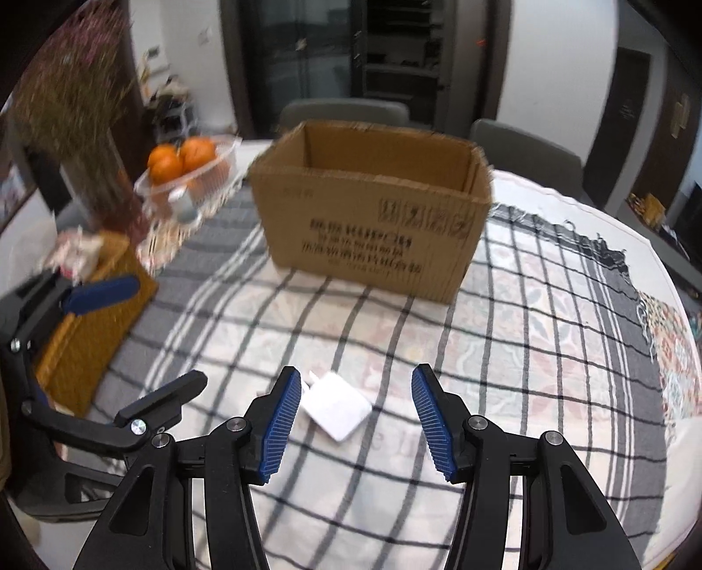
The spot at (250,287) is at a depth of 0.33 metres.
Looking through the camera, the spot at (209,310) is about 0.31 metres away.
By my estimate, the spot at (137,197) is 0.38 metres from the camera.
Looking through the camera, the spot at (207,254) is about 0.37 metres away.
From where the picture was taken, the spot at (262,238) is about 0.39 metres away.
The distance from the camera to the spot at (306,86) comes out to 1.22 metres.
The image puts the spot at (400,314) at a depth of 0.31 metres.
